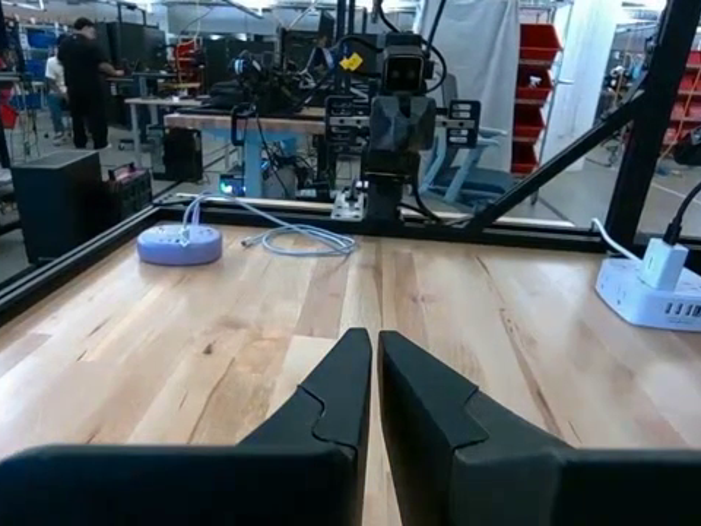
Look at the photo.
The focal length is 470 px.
- Give me the range from the camera to pixel (614, 73). I need it in cm. Number only.
= 418.2
- Which is the more distant of pixel (32, 54) and pixel (673, 443)?
= pixel (32, 54)
- Could you estimate how much farther pixel (466, 35) is from the camera than pixel (117, 403), in cm? Number only.
= 301.3
- depth from camera for pixel (262, 494)
I need it in cm. Number only.
= 3.5
- how far is it pixel (466, 35) to pixel (117, 403)
I need it in cm. Number only.
= 359.3
- How far is pixel (440, 101) from where the picture was taken, in cm? Number only.
= 60.7
